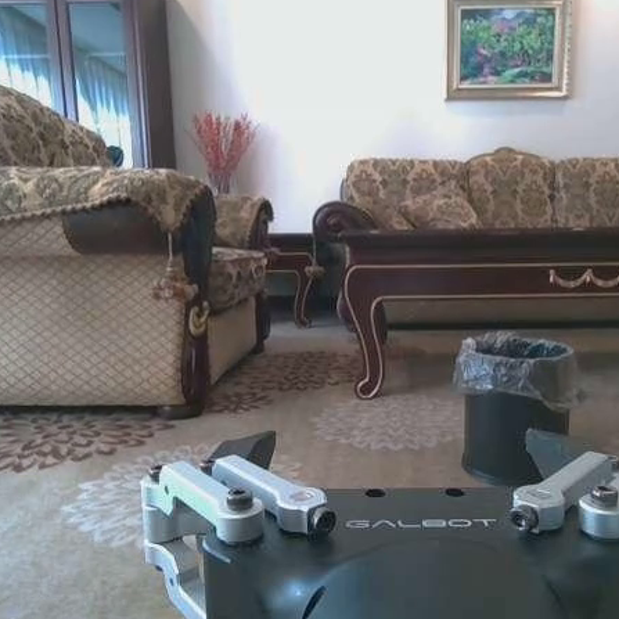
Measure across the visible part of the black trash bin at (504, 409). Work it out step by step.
True span ≈ 20.5 cm
Edges: (465, 409), (569, 409)
Apparent span = 569 − 465 = 104 px
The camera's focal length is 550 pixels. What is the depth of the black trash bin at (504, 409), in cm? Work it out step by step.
Depth = focal length × true span ÷ apparent span = 550 × 20.5 ÷ 104 = 108.4 cm
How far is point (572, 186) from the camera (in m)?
3.358
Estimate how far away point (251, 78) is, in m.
3.605
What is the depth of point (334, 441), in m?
1.365
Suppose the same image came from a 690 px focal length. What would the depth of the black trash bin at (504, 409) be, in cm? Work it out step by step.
Depth = focal length × true span ÷ apparent span = 690 × 20.5 ÷ 104 = 136.0 cm
